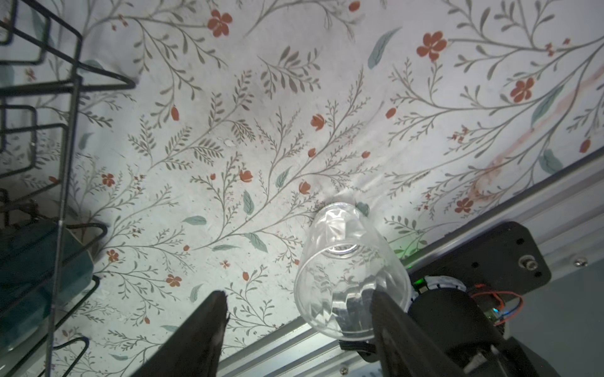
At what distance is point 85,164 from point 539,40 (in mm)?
400

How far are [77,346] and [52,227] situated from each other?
8.38 inches

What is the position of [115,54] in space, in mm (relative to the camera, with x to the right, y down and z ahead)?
(-156, -102, 178)

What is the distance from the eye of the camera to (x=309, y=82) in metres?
0.172

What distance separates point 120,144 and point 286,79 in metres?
0.168

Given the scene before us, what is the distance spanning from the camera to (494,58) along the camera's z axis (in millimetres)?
157

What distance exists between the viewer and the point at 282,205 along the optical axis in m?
0.205

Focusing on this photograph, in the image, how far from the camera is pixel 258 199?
20.6 cm

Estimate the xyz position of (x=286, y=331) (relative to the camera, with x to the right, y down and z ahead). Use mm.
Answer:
(-16, 167, 252)

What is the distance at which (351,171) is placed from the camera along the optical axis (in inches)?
7.49

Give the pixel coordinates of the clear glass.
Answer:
(351, 277)

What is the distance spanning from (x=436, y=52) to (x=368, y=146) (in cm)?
8.0

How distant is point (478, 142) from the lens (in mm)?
174

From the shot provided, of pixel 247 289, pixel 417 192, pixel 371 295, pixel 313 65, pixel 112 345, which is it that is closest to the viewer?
pixel 371 295

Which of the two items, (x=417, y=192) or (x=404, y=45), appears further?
(x=417, y=192)

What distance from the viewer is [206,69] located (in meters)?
0.175

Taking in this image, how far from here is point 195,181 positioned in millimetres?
206

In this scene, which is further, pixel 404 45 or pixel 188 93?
pixel 188 93
